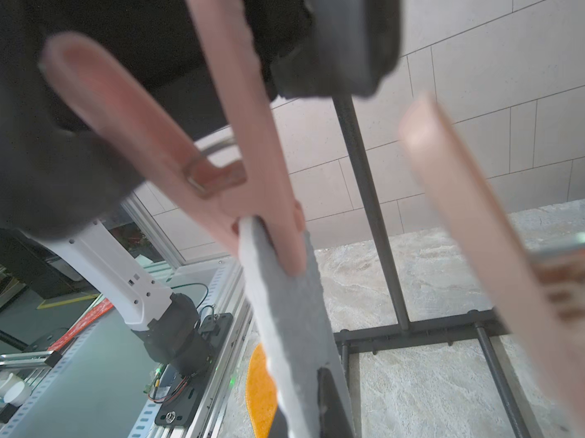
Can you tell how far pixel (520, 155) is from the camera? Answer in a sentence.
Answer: The camera depth at pixel (520, 155) is 49.7 cm.
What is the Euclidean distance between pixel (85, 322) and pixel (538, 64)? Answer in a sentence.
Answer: Measured point to point, pixel (85, 322) and pixel (538, 64) are 117.6 cm apart.
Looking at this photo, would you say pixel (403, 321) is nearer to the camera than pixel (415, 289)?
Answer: Yes.
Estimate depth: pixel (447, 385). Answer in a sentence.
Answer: Looking through the camera, pixel (447, 385) is about 34.3 cm away.
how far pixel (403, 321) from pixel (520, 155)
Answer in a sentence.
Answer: The real-world distance between pixel (403, 321) and pixel (520, 155) is approximately 37.8 cm.
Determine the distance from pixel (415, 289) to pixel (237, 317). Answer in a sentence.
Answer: The estimated distance from pixel (237, 317) to pixel (415, 289) is 36.2 cm.
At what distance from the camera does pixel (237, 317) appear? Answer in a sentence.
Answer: Seen from the camera, pixel (237, 317) lies at a depth of 59.9 cm.
